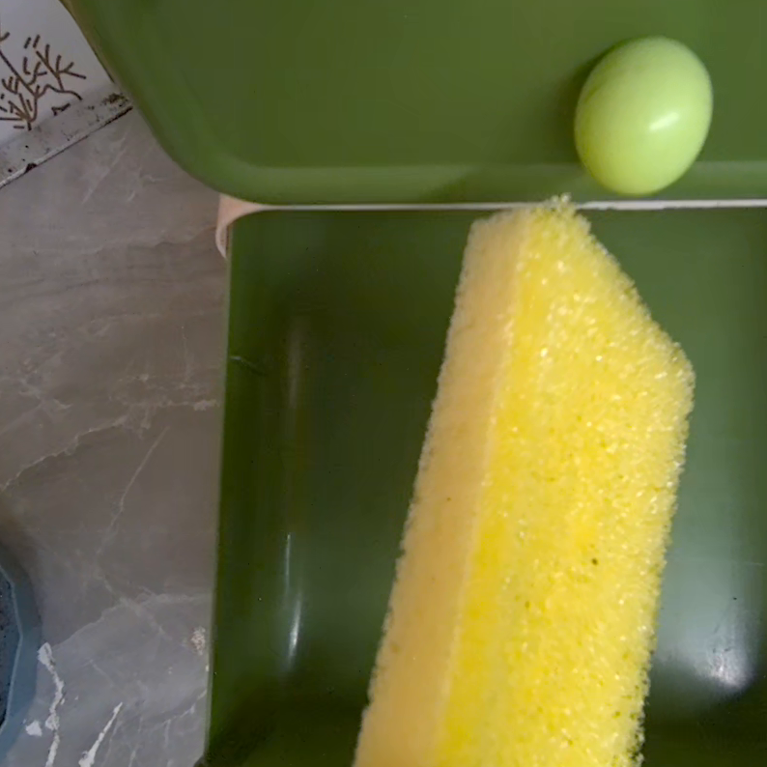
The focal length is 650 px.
1. For my lab report, what is the width of the round light green knob located at (641, 113)?
My estimate is 23 millimetres.
2. What's the range from the camera to the sponge located at (570, 366)?
It's roughly 120 millimetres from the lens.
